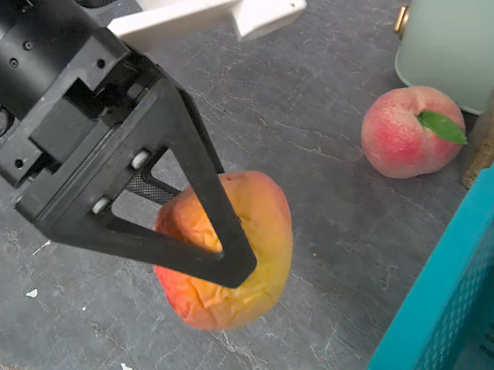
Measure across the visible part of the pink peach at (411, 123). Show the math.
True span: about 6.8 cm
Edges: (404, 88), (421, 173)
Span in pixels = sqrt((421 - 404)^2 + (173 - 88)^2) = 87 px
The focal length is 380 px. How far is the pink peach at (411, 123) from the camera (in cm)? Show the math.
Distance from the camera = focal length * true span / span in pixels = 380 * 6.8 / 87 = 29.7 cm
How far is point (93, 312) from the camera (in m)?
0.33
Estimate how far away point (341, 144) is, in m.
0.39
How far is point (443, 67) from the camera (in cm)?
35.4
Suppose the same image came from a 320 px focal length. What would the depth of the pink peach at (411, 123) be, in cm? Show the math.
Distance from the camera = focal length * true span / span in pixels = 320 * 6.8 / 87 = 25.0 cm
